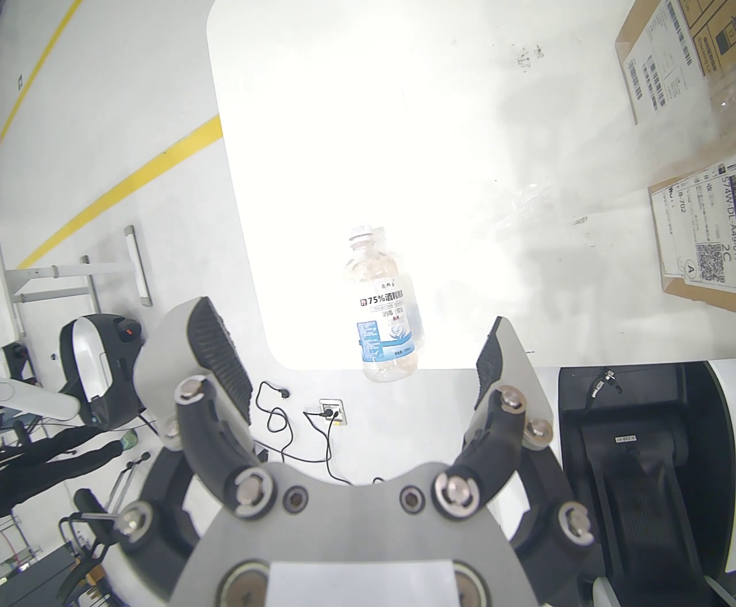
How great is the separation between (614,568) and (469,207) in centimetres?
75.8

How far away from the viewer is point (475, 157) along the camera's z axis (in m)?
0.285

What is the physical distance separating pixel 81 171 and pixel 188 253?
123.8 centimetres

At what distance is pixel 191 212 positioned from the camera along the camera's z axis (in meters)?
1.337

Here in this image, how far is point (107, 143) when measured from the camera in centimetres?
154.9

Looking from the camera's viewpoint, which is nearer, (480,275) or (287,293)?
(480,275)

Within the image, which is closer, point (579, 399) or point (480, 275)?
point (480, 275)

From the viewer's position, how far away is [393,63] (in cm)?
29.9

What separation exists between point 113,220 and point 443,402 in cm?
213.1

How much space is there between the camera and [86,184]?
171.1cm

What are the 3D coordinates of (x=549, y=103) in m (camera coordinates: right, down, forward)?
(0.184, -0.195, 0.249)

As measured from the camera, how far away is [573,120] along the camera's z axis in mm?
243

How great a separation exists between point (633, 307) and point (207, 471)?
358mm

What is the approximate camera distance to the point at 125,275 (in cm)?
168.5

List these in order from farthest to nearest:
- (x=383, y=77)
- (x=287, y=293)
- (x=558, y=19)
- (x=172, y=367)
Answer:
1. (x=287, y=293)
2. (x=383, y=77)
3. (x=558, y=19)
4. (x=172, y=367)

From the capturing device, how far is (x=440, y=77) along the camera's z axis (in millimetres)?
283

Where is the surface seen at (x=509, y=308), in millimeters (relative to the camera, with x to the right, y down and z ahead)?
(166, 2, 298)
